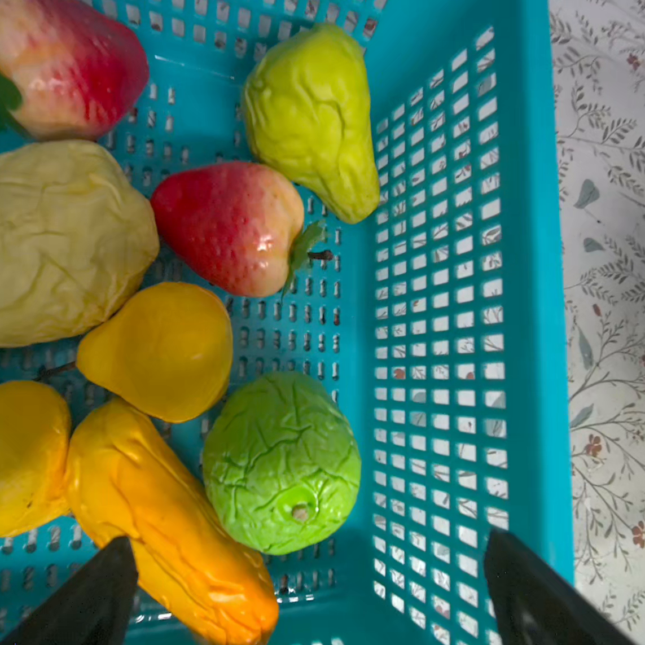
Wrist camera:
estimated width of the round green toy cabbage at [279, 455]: 0.062 m
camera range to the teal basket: 0.194 m
